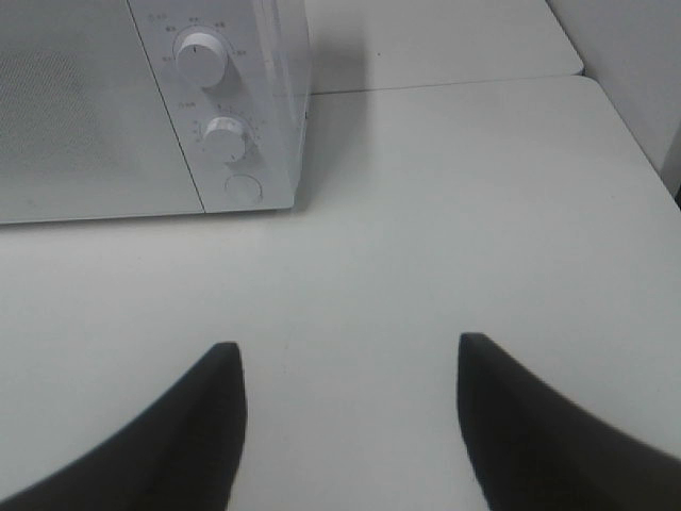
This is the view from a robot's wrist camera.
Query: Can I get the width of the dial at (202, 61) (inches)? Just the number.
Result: 1.5
